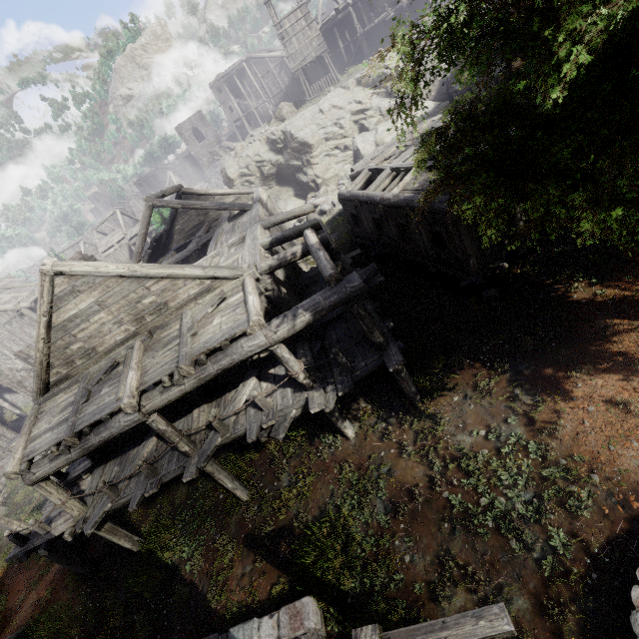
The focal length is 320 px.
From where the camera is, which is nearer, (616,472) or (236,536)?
(616,472)

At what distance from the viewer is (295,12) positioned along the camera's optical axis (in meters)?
28.7

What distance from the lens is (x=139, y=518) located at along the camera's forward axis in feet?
42.5

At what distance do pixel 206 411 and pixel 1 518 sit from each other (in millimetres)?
9290

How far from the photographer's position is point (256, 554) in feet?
31.3

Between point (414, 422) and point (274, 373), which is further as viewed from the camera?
point (274, 373)

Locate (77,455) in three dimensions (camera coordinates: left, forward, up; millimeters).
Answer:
(7051, 9305, -3969)

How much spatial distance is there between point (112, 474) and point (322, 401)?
8.42m

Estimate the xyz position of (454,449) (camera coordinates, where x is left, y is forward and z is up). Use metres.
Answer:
(-3.65, 8.62, -3.52)

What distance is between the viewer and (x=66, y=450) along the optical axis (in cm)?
913

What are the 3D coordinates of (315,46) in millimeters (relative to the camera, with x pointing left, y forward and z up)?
(420, 29891, 25547)

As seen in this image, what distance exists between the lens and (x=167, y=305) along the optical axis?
10.0 meters

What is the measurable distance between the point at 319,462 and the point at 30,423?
31.0 feet

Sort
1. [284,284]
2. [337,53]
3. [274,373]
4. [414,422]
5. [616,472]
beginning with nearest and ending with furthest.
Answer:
1. [616,472]
2. [414,422]
3. [274,373]
4. [284,284]
5. [337,53]

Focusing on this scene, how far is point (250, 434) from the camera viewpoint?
30.5ft

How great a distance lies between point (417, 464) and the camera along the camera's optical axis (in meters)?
8.88

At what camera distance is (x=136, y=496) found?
9781 millimetres

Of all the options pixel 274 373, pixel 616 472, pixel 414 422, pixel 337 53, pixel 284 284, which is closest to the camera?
pixel 616 472

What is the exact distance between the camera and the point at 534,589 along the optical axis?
6.14 meters

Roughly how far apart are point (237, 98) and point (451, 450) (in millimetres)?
58747

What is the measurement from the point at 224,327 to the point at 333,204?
60.0 ft

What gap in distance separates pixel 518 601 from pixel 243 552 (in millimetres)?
7384

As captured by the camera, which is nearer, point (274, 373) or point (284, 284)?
point (274, 373)
